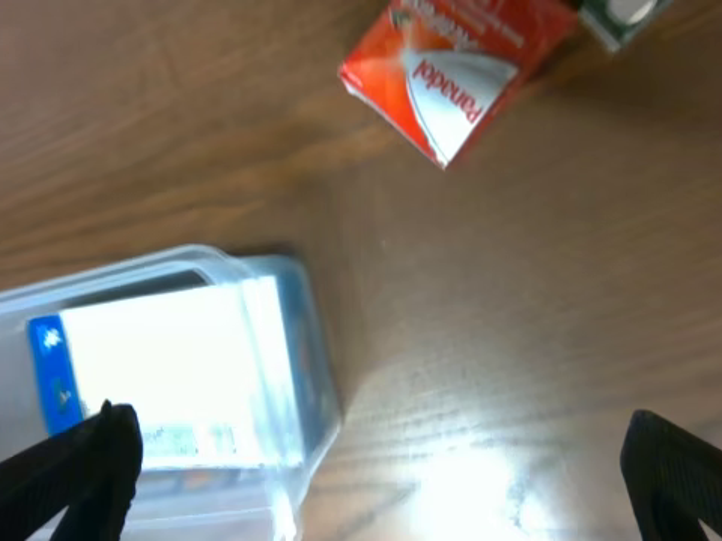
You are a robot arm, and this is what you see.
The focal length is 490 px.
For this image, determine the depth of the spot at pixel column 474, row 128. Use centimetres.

21.4 cm

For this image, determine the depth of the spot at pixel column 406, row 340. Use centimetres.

26.9 cm

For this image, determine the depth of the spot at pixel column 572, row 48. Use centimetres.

23.1 cm

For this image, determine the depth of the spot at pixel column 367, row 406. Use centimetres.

28.0 cm

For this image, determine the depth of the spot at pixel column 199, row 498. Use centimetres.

31.6 cm

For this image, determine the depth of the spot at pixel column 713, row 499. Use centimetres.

6.8 cm

